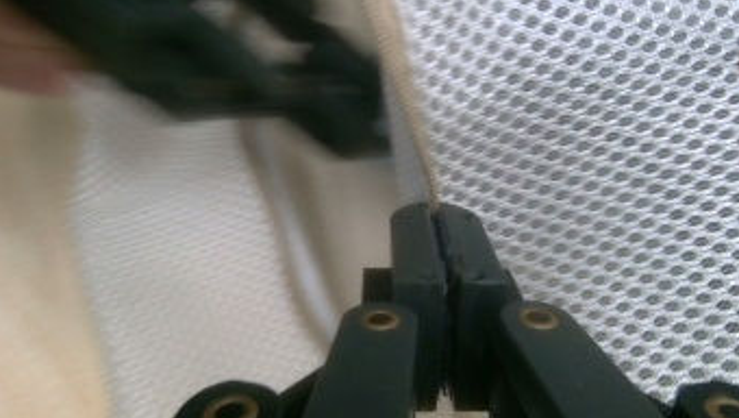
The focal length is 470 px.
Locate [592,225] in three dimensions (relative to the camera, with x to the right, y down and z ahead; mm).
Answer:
(63, 5, 131)

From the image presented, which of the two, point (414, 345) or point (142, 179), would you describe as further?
point (142, 179)

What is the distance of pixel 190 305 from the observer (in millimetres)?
173

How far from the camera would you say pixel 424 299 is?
77 mm

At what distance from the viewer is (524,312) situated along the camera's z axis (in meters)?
0.07

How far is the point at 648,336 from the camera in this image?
0.405 feet

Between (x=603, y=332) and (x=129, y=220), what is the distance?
16.9 cm

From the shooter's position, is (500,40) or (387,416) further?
(500,40)

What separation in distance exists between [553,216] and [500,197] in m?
0.02

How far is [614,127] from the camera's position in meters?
0.13

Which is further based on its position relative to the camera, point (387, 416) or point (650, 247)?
point (650, 247)

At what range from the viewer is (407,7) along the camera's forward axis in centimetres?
13.7

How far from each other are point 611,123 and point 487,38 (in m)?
0.04

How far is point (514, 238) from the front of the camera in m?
0.13

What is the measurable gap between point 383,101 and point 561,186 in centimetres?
5.9

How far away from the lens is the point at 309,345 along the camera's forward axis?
16.6 centimetres

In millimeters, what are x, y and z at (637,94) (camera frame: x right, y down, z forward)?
(77, -33, 132)
